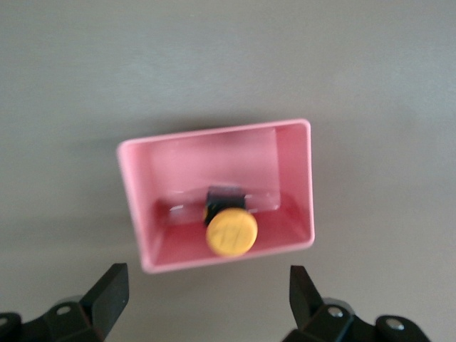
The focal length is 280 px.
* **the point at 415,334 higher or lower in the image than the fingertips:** lower
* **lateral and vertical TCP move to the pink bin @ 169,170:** 5 centimeters to the left, 5 centimeters up
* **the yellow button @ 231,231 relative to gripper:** 1 centimeter to the right, 1 centimeter up, 5 centimeters forward
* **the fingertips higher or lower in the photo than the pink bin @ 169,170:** lower
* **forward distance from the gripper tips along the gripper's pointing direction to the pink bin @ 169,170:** 12 centimeters
